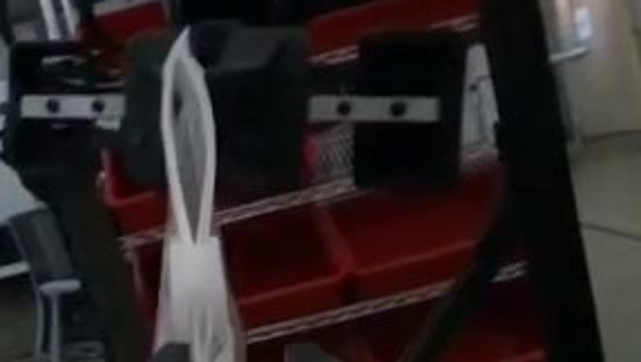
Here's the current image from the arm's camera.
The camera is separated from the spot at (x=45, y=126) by 12 inches.
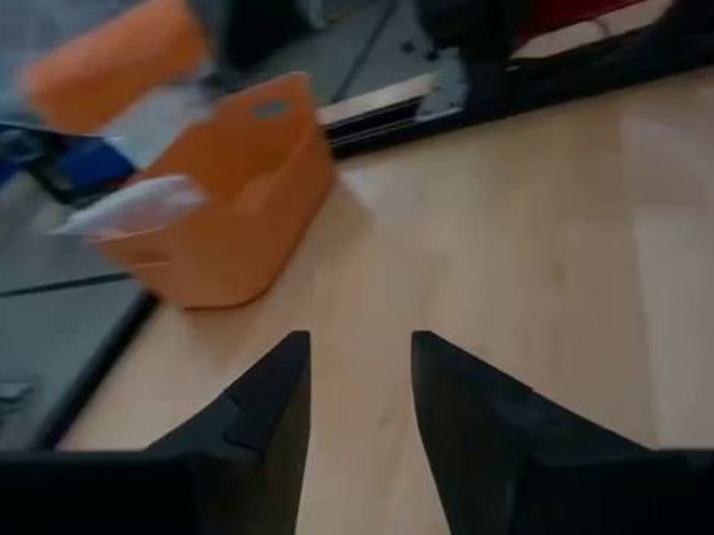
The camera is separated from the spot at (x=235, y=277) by 17 inches.
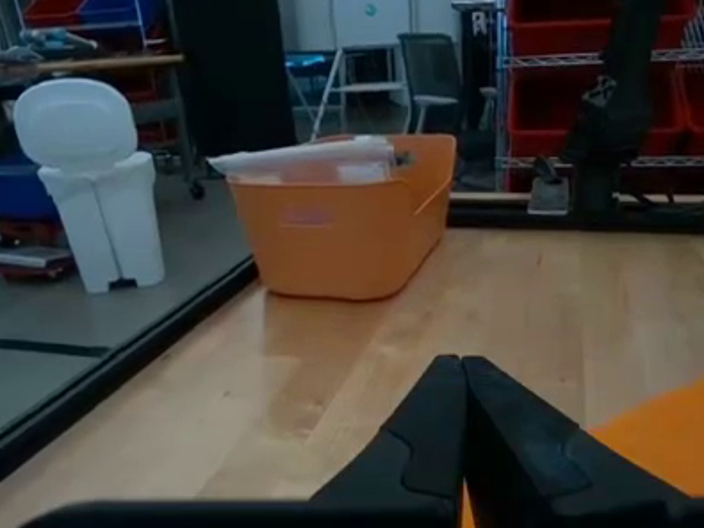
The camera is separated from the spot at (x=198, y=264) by 114 inches.
